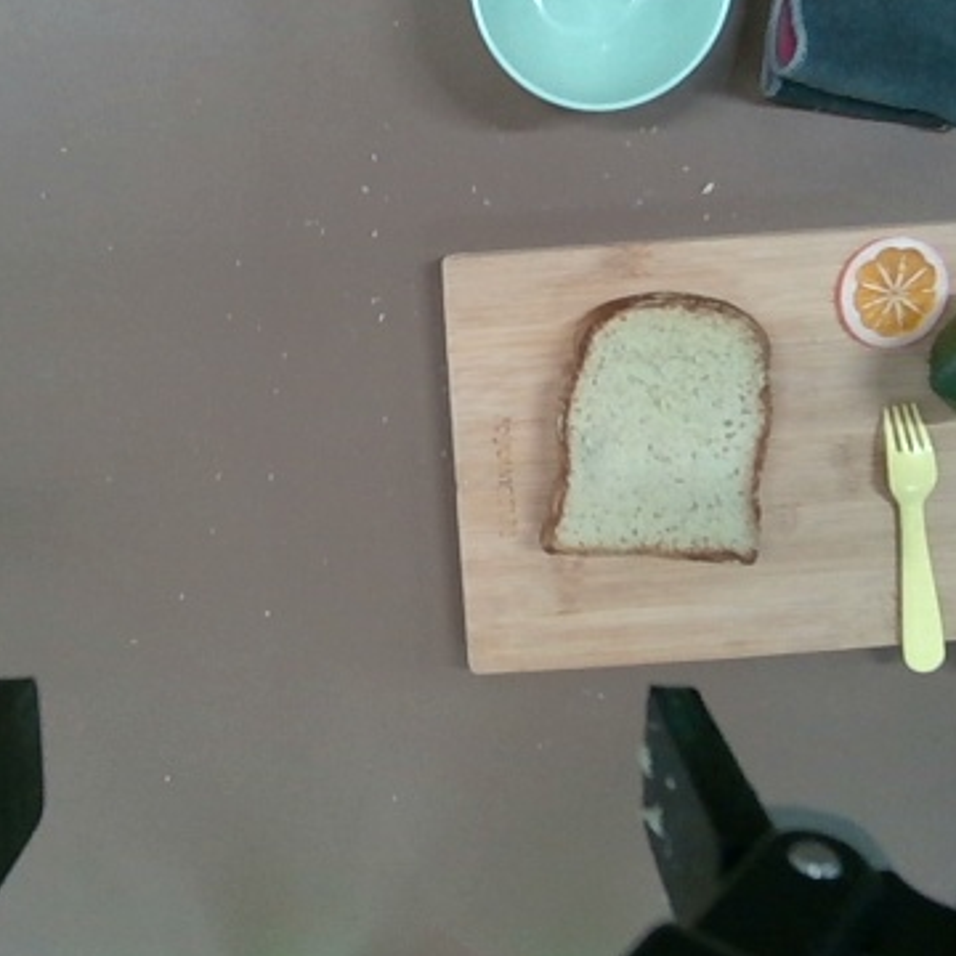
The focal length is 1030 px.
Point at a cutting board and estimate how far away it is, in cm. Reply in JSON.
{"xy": [819, 590], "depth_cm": 57.1}
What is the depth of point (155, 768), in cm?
61.1
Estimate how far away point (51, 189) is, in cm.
53.7
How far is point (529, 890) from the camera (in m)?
0.629
